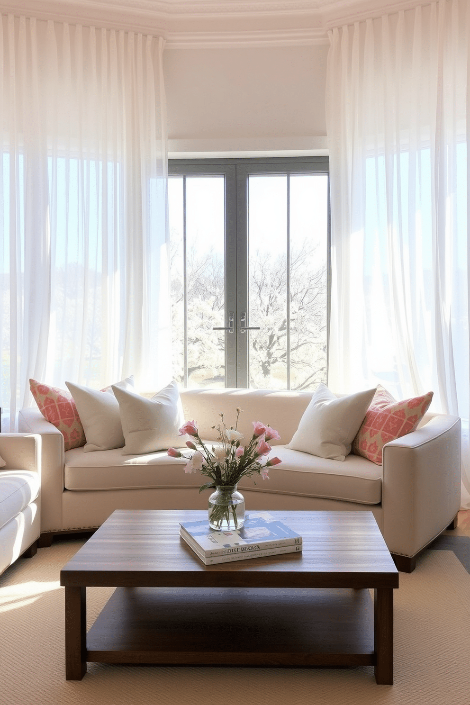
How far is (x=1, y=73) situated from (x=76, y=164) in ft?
2.53

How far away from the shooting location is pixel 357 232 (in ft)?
14.3

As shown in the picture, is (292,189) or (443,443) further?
(292,189)

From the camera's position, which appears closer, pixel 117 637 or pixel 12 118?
pixel 117 637

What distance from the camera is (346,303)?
14.3ft

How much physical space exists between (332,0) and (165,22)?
119cm

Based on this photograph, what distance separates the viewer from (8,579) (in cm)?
290

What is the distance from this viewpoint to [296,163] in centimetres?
471

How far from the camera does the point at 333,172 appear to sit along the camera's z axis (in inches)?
172

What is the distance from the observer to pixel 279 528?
7.66 feet

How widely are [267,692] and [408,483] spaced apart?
4.14 ft

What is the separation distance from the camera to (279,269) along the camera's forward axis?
473 centimetres

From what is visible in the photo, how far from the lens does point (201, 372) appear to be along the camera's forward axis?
4.81 m

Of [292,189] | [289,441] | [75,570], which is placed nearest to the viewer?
[75,570]

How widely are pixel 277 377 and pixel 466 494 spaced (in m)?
1.58

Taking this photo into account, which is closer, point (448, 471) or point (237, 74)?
point (448, 471)

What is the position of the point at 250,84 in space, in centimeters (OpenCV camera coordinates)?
(12, -199, 455)

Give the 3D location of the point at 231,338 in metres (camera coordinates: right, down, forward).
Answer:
(-0.02, -0.11, 4.75)

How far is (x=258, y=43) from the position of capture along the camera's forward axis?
450 cm

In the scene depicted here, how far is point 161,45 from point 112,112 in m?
0.61

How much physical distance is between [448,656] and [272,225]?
10.8ft

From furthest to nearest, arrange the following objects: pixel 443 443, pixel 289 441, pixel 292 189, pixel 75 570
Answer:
1. pixel 292 189
2. pixel 289 441
3. pixel 443 443
4. pixel 75 570

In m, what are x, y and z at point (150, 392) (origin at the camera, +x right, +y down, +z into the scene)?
(-0.58, 0.27, 4.19)
